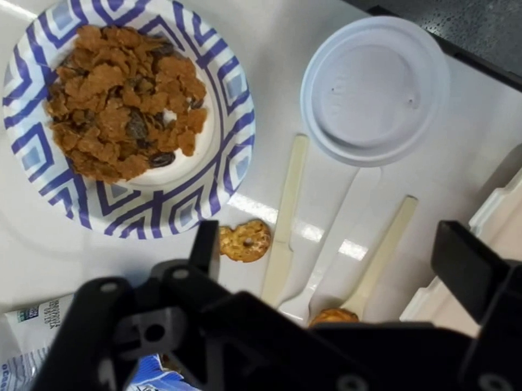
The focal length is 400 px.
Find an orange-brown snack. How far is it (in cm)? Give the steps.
Pixel: (127, 82)
Edges: (104, 181), (147, 36)
Size in the image = sqrt((147 - 104)^2 + (181 - 36)^2) = 151 px
Real size ≈ 9.9 cm
Depth = focal length * real size / size in the image = 400 * 9.9 / 151 = 26.2 cm
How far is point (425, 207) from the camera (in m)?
0.291
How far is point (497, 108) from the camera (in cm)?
26.7
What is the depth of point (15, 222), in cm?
29.9
